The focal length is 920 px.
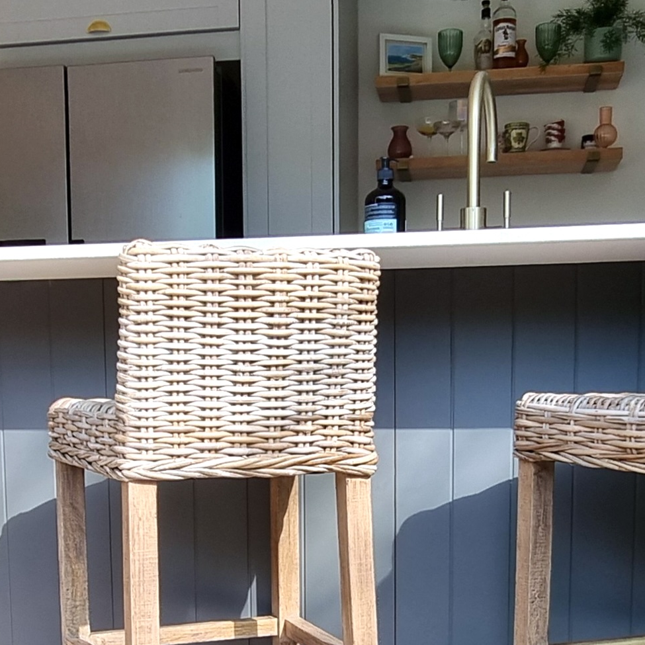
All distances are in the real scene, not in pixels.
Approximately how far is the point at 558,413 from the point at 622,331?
0.32m

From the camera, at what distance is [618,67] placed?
3428 mm

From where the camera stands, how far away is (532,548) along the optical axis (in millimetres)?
1426

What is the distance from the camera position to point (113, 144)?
319cm

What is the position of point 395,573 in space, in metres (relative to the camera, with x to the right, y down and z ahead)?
(0.13, 0.45, 1.64)

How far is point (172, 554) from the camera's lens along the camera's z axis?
169 centimetres

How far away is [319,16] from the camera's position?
3.14 metres

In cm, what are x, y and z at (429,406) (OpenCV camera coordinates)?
(19, 15, 163)

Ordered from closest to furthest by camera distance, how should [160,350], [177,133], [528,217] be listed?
[160,350], [177,133], [528,217]

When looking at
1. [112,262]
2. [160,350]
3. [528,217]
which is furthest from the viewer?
[528,217]

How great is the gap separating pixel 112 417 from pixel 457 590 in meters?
0.72

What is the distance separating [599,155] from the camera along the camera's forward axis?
346 cm

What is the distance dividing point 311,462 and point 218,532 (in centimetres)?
46

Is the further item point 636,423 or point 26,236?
point 26,236

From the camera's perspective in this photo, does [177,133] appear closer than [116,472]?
No

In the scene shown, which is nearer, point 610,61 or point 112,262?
point 112,262

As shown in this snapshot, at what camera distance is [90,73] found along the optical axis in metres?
3.21

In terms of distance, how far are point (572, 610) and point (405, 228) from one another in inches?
65.8

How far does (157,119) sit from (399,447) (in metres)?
1.90

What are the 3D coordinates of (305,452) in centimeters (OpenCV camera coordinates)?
(-3, 18, 129)

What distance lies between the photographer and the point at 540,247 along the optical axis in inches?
52.2

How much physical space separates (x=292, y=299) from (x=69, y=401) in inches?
17.7

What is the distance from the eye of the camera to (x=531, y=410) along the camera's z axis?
138 centimetres
